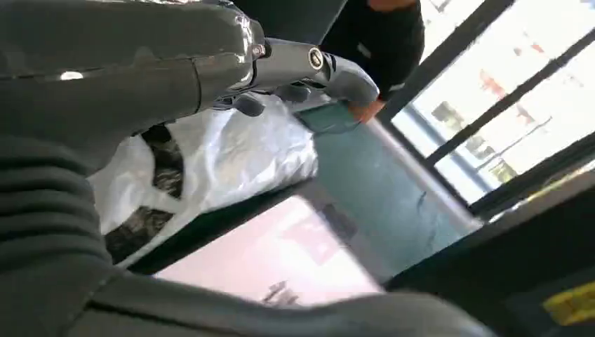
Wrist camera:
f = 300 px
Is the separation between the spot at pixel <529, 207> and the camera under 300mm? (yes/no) Yes.
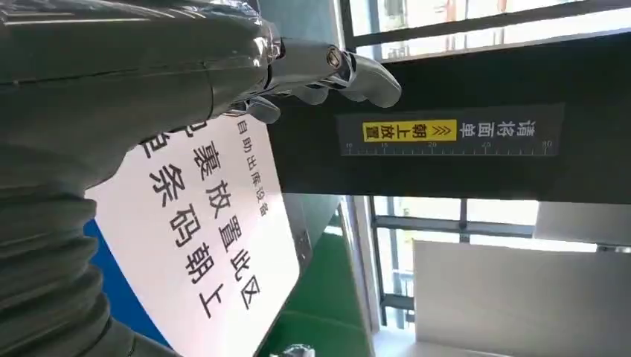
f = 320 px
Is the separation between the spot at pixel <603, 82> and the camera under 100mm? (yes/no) No.
